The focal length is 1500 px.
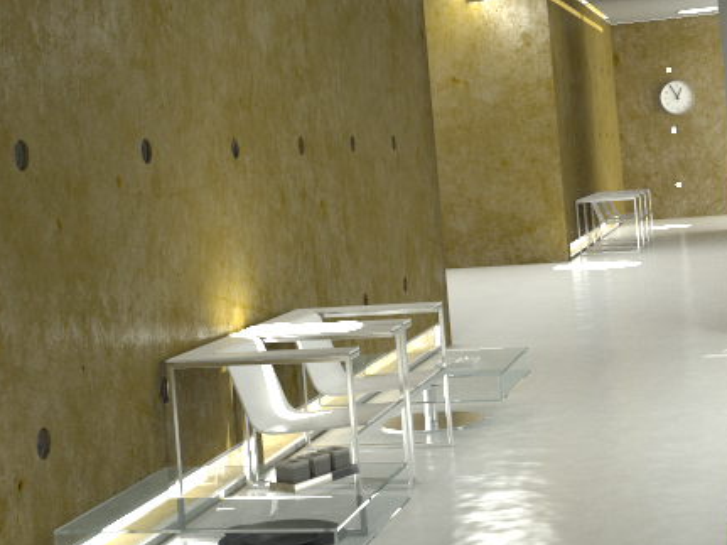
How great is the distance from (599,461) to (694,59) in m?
19.1

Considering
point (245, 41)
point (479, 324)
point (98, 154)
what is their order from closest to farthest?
point (98, 154) → point (245, 41) → point (479, 324)

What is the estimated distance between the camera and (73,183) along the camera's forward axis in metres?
4.98

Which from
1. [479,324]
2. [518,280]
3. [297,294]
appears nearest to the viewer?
[297,294]

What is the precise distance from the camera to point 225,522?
4.57 meters

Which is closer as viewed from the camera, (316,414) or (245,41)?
(316,414)

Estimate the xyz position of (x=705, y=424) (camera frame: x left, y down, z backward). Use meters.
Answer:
(-1.59, 0.70, -7.11)

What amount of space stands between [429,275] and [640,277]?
16.7ft

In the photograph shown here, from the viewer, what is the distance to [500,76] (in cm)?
1742

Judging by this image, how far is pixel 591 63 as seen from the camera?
2150cm

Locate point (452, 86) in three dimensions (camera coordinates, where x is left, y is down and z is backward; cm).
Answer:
(-105, -219, -1757)

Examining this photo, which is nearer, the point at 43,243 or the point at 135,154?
the point at 43,243

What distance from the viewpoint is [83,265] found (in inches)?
198

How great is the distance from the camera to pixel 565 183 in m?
17.7

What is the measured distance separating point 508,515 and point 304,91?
2.81 m

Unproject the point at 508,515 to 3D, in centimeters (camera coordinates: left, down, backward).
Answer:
(-53, 89, -565)

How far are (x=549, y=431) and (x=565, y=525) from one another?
180 centimetres

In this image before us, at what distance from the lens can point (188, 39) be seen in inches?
239

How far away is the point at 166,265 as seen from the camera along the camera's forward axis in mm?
5727

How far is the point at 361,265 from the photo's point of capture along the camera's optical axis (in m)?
8.52

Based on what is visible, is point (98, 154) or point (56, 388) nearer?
point (56, 388)

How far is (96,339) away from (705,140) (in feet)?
68.0

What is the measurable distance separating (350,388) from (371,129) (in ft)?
12.2
